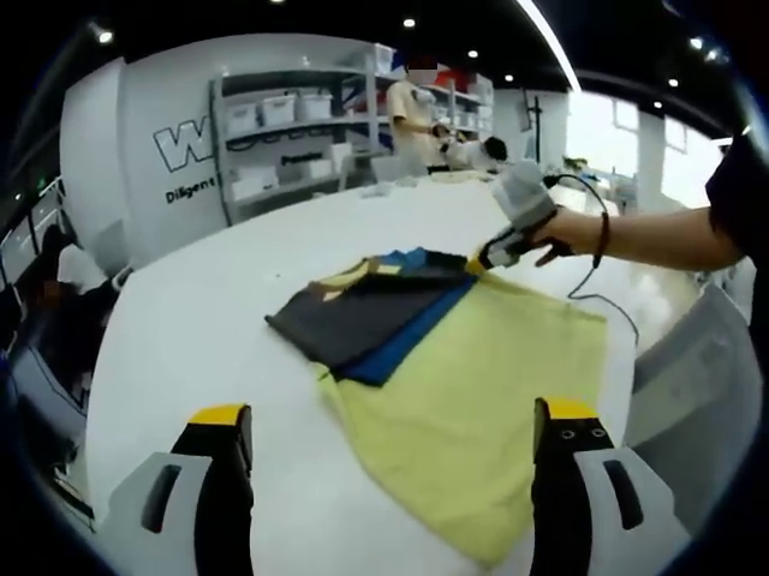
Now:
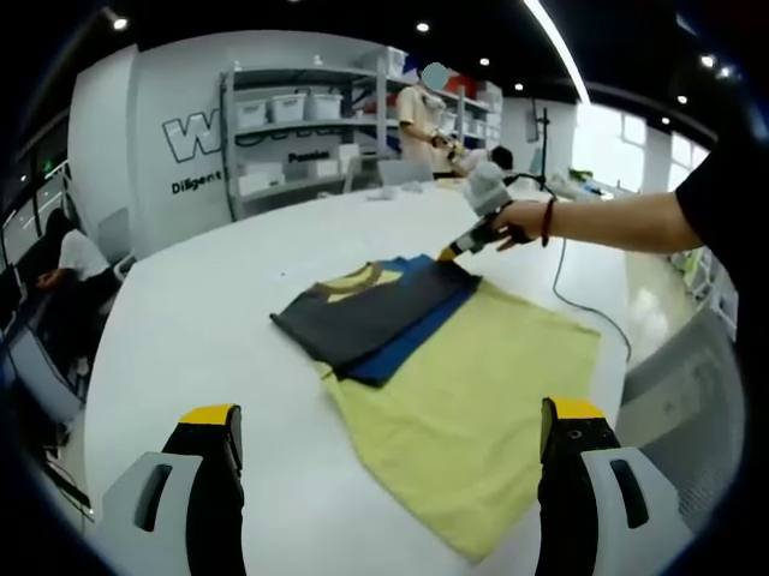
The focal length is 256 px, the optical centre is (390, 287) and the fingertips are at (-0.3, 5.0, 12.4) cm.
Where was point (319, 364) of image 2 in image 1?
[316, 365]
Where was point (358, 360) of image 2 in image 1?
[356, 359]
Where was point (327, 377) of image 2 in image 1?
[324, 378]
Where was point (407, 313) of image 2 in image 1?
[407, 308]
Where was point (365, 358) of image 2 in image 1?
[364, 357]
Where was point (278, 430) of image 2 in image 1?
[278, 434]
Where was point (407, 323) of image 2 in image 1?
[407, 318]
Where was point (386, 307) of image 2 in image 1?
[384, 303]
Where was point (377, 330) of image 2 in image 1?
[376, 327]
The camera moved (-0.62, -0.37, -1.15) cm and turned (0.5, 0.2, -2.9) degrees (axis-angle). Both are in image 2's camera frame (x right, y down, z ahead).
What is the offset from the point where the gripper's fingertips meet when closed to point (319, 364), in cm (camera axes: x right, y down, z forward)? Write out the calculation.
In image 1: (316, 365)
Lens distortion: small
Corrected for the turn = (316, 365) rotated by (-0.5, -0.2, 2.9) degrees = (311, 364)
Parallax in x = 311 − 319 = -8 px, too small to triangulate
Depth by eye ≈ 27.4 cm
Right of the camera ≈ -8.0 cm
Down from the camera ≈ 8.8 cm
From the fingertips = (right, down, depth) − fingertips = (-8.0, 8.8, 27.4) − (-0.3, 5.0, 12.4) = (-7.7, 3.8, 15.0) cm
Would closing now pinch that exact spot? no
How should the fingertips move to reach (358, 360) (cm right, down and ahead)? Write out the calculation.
In image 1: (356, 359)
Lens distortion: small
Corrected for the turn = (356, 359) rotated by (-0.5, -0.2, 2.9) degrees = (351, 360)
Parallax in x = 351 − 358 = -7 px, too small to triangulate
Depth by eye ≈ 28.5 cm
Right of the camera ≈ -3.6 cm
Down from the camera ≈ 8.4 cm
From the fingertips = (right, down, depth) − fingertips = (-3.6, 8.4, 28.5) − (-0.3, 5.0, 12.4) = (-3.3, 3.4, 16.1) cm
Would closing now pinch that exact spot? no
